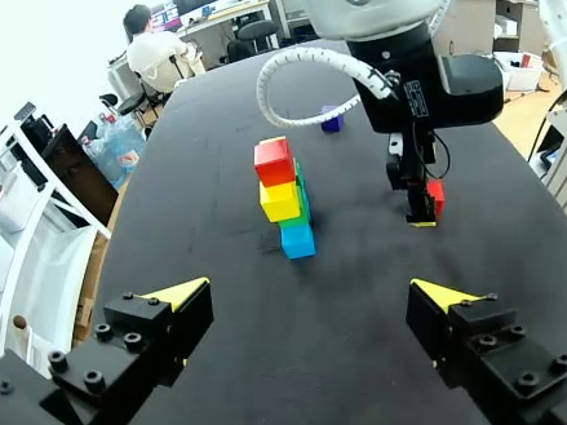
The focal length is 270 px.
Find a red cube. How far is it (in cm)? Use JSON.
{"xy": [274, 159], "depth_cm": 23.6}
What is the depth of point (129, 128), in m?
1.728
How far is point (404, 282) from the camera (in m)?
0.253
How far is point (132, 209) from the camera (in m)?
0.410
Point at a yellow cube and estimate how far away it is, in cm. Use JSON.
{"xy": [279, 200], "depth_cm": 24.5}
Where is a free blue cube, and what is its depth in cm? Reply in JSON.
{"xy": [297, 237], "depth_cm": 28.0}
